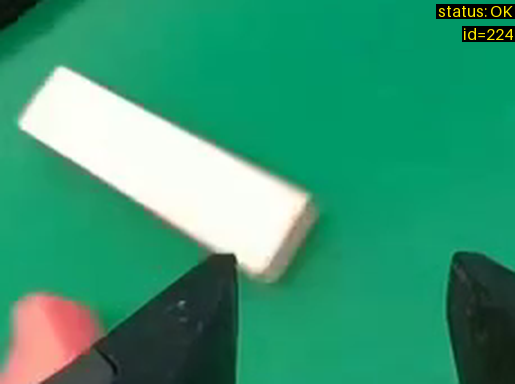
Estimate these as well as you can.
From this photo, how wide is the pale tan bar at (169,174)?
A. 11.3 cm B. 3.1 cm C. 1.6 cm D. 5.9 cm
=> B.
